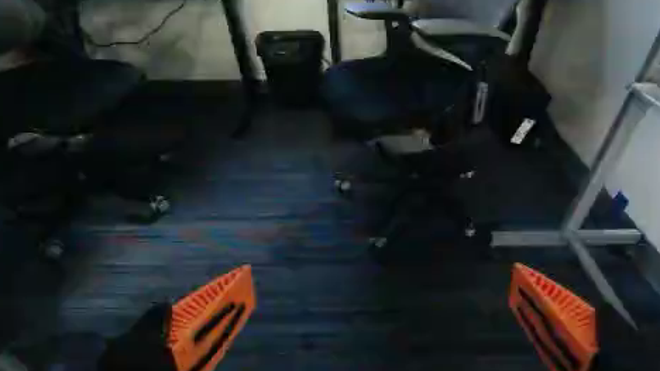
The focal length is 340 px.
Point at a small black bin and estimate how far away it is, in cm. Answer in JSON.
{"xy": [289, 55], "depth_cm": 191.3}
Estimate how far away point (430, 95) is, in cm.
103.4
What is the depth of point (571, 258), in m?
1.22
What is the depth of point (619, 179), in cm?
133.3
